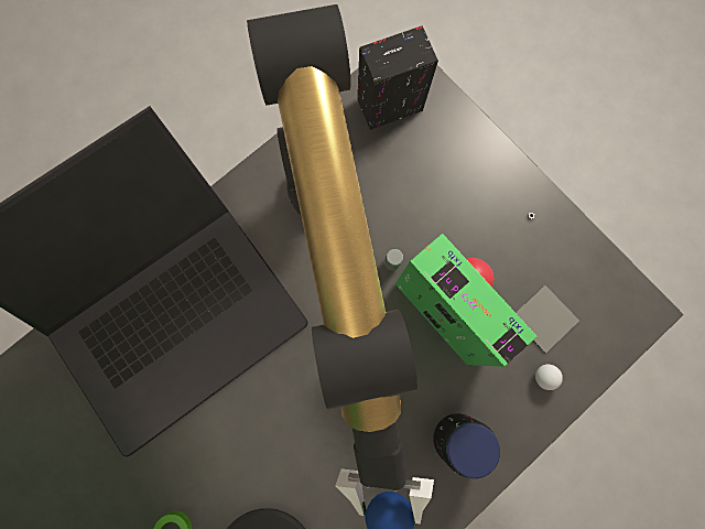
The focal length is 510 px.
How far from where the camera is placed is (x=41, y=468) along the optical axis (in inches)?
31.28

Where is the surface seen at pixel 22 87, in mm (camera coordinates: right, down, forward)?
(-1141, -612, 1766)

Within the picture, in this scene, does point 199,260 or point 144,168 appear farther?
point 199,260

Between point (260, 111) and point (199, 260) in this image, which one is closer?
point (199, 260)

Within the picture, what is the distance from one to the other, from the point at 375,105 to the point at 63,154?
1365mm

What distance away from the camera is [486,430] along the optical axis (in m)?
0.709

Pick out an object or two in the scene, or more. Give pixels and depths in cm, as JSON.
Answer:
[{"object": "jar", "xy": [466, 445], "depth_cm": 70.5}, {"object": "box", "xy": [463, 306], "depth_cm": 64.3}, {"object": "ball", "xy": [549, 377], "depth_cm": 79.0}]

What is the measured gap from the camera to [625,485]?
155.5 cm

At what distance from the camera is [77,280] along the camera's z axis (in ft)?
2.589

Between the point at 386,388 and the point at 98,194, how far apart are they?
1.654ft

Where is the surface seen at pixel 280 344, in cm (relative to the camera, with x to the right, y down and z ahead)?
(-11.6, 12.8, 82.2)

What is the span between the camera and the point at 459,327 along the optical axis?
0.683 m

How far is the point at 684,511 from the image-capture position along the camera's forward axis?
5.063 ft

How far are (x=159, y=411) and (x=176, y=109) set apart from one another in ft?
4.131

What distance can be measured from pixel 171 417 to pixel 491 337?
0.506 meters

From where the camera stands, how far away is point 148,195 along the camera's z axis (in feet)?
2.520

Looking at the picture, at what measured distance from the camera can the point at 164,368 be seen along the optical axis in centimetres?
81.2

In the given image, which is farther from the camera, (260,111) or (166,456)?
(260,111)
